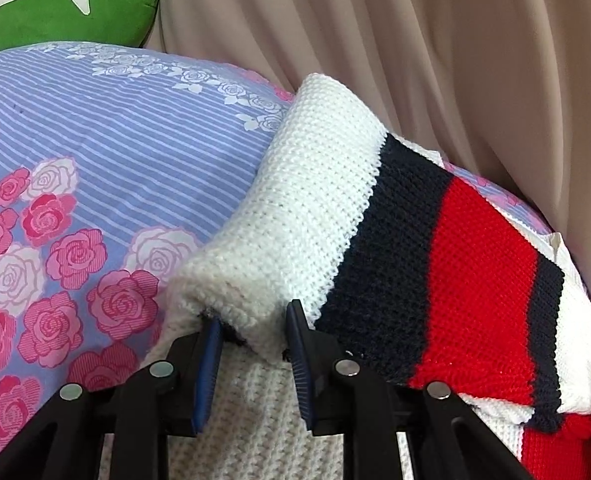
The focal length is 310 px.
Q: distance camera the bed sheet near (115,157)
(in cm) Roughly is fine.
A: About 15 cm
Q: Does the surface at (326,412) or the beige curtain near (430,34) sit farther from the camera?
A: The beige curtain near (430,34)
Q: Is the surface at (198,444) or the surface at (482,375) the nearer one?
A: The surface at (198,444)
Q: Does the surface at (286,413) lie beyond 5 cm of the camera?
A: Yep
Q: Give the depth of the surface at (73,367) relative to the camera. (in cm) Roughly is fine.
A: About 9 cm
Q: Which of these is closer to the viewer: the surface at (182,6) or the surface at (445,50)?
A: The surface at (445,50)
